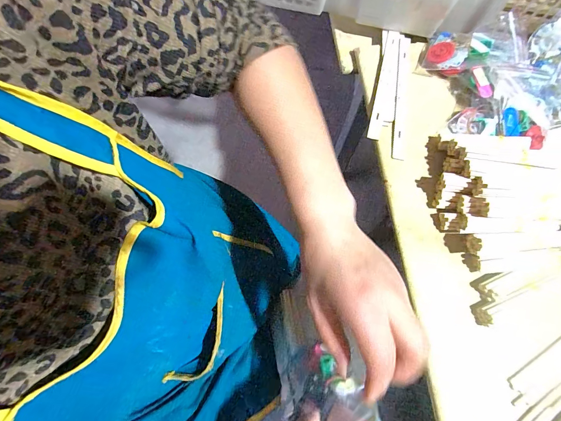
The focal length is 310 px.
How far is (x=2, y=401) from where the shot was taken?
19.8 cm

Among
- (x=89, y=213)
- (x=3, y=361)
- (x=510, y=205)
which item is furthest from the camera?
(x=510, y=205)

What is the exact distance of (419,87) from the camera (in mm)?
420

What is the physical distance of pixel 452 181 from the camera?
342 millimetres

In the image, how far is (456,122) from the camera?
39.4 centimetres

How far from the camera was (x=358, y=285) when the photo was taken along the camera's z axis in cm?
22.5

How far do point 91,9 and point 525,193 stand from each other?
1.352ft

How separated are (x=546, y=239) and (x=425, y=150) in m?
0.161

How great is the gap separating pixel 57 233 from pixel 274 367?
308 mm

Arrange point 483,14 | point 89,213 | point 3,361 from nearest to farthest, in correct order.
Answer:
point 3,361
point 89,213
point 483,14

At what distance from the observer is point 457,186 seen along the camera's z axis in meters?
0.340

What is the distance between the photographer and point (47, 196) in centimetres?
19.4

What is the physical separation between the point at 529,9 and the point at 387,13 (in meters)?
0.175

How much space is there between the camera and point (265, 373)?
40.3cm

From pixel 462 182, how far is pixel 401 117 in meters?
0.117

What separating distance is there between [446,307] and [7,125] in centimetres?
39.5

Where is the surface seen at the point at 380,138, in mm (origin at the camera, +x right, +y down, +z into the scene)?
(129, -92, 388)

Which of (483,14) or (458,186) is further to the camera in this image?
(483,14)

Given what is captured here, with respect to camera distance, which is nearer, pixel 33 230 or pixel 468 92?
pixel 33 230

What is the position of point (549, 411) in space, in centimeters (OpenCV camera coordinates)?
(26.3, 19.5, 29.1)

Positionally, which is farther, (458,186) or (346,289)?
(458,186)

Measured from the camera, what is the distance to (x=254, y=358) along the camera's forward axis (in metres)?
0.411

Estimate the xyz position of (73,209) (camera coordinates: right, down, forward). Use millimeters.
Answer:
(-137, -1, 212)
